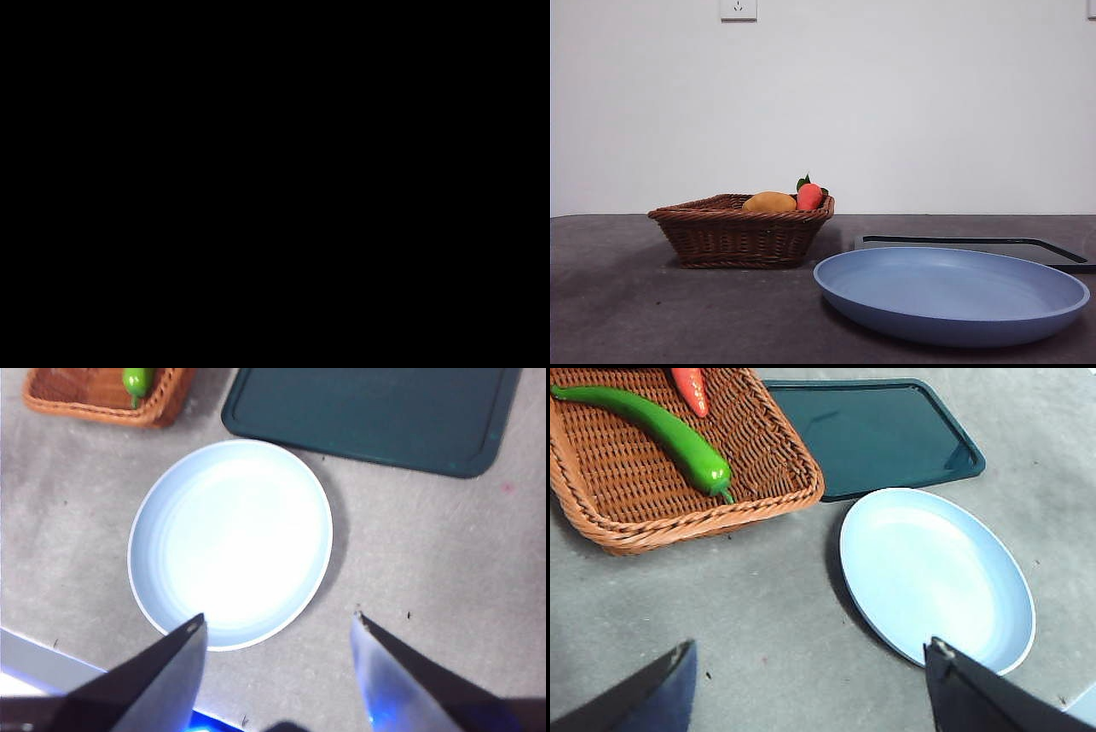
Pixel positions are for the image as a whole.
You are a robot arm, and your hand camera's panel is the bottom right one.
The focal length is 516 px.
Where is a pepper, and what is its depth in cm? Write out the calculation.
Pixel: (658, 429)
Edges: (582, 386), (730, 480)
Apparent span = √((730 - 582)² + (480 - 386)²) = 175 px
Actual span ≈ 14.3 cm
Distance = focal length × actual span / apparent span = 516 × 14.3 / 175 = 42.2 cm
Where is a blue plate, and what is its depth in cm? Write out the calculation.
Pixel: (937, 576)
Edges: (854, 504), (1017, 666)
Apparent span = √((1017 - 854)² + (666 - 504)²) = 230 px
Actual span ≈ 20.0 cm
Distance = focal length × actual span / apparent span = 516 × 20.0 / 230 = 44.9 cm
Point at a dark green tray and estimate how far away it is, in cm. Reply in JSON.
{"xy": [867, 431], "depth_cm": 58.6}
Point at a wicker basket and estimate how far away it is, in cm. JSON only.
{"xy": [577, 495], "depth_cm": 32.0}
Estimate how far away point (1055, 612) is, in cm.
53.5
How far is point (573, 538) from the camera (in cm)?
37.4
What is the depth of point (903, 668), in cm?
41.9
